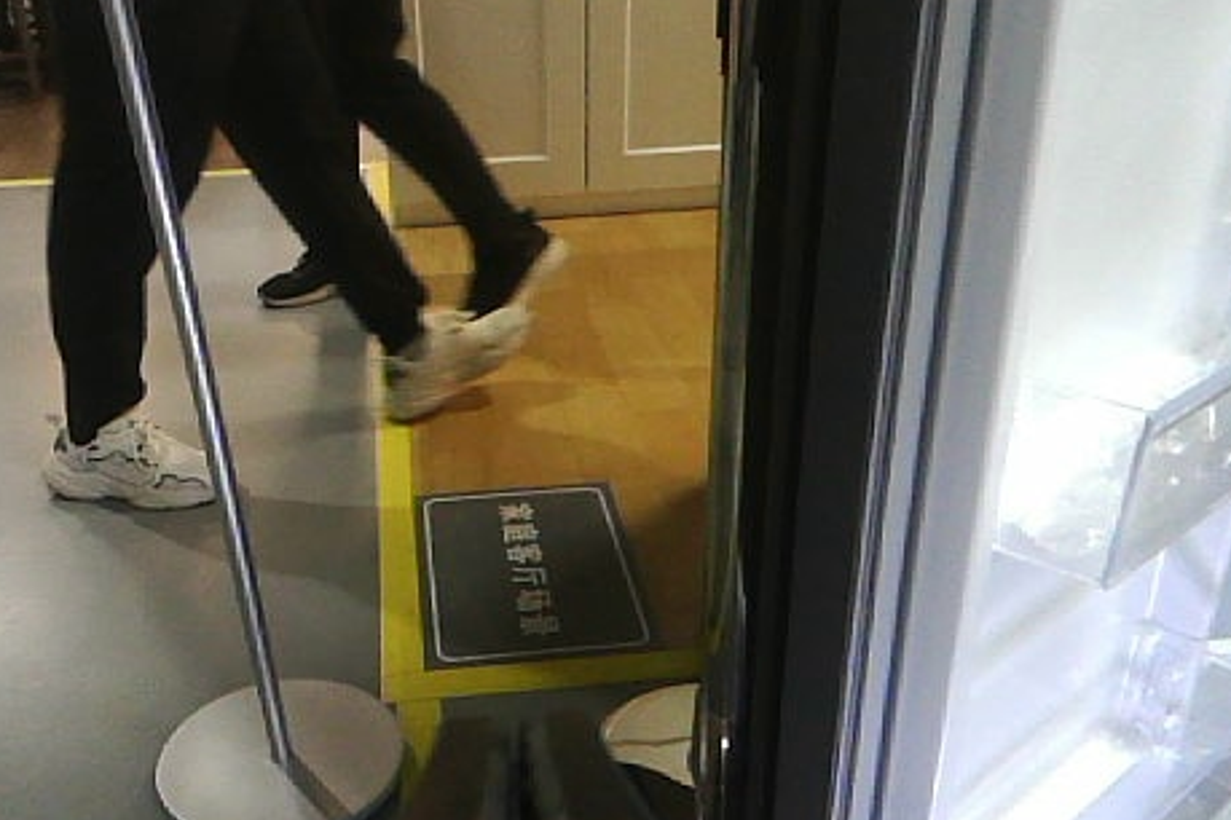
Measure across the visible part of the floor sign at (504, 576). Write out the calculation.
True size ≈ 30.2 cm
Edge pixels: (421, 583), (632, 566)
Size in the image = √((632 - 421)² + (583 - 566)²) = 212 px
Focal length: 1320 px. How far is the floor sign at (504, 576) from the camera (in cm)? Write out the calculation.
Depth = focal length × true size / size in the image = 1320 × 30.2 / 212 = 188.0 cm
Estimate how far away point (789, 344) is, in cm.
62.5
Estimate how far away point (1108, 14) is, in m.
0.57
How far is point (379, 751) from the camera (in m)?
1.51
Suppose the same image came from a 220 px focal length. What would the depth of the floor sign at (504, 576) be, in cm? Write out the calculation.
Depth = focal length × true size / size in the image = 220 × 30.2 / 212 = 31.3 cm
